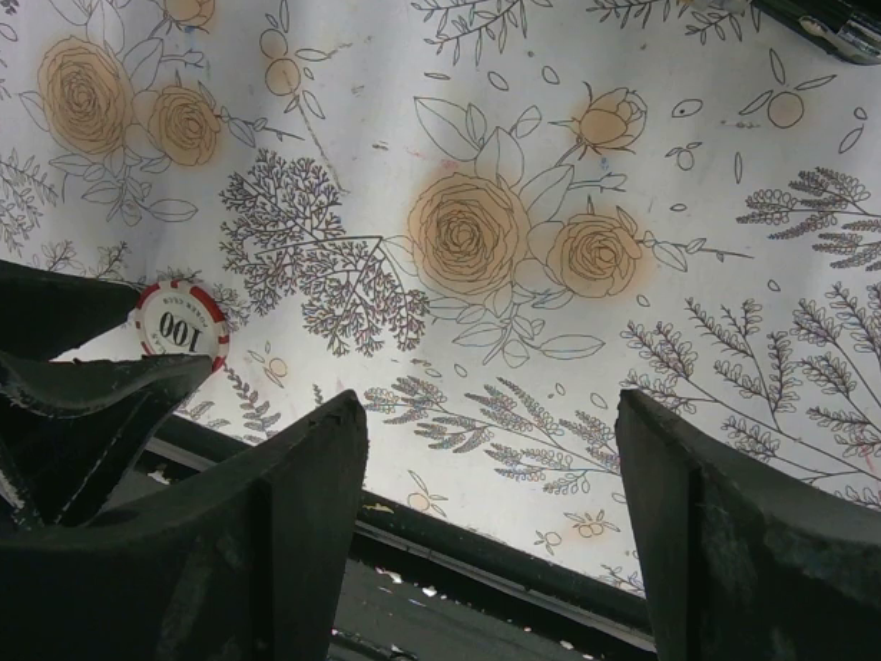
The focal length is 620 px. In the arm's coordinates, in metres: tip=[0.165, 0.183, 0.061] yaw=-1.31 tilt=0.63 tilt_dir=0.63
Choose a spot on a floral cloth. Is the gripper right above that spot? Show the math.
Floral cloth: at (532, 198)
Where the gripper would land: (539, 333)
Gap right in the picture ≈ -0.003 m
Gap up in the picture ≈ 0.043 m
Picture right, in the arm's axes = (cos(yaw), sin(yaw)) = (cos(-1.31), sin(-1.31)) = (0.258, -0.966)
Picture up, in the arm's axes = (-sin(yaw), cos(yaw)) = (0.966, 0.258)
Move = gap right · picture right + gap up · picture up = -0.003 · (0.258, -0.966) + 0.043 · (0.966, 0.258) = (0.041, 0.014) m
Target = tip + move = (0.165, 0.183) + (0.041, 0.014) = (0.206, 0.197) m
Length of the move = √(0.041² + 0.014²) = 0.043 m
Lined up (within 0.02 m)? 0.043 ≥ 0.02, so no
